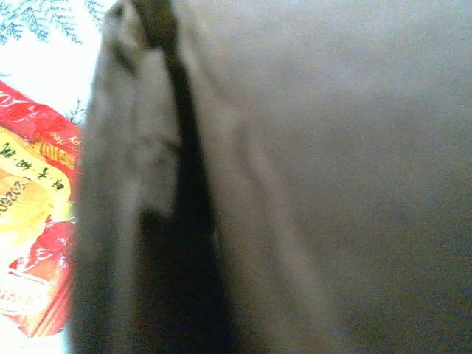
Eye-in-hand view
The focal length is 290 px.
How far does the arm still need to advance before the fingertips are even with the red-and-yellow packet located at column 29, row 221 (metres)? Approx. 0.023 metres.
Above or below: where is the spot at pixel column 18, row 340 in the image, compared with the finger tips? Below.
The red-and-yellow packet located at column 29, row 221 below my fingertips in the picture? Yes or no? No.
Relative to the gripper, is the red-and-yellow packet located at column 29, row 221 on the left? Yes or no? yes
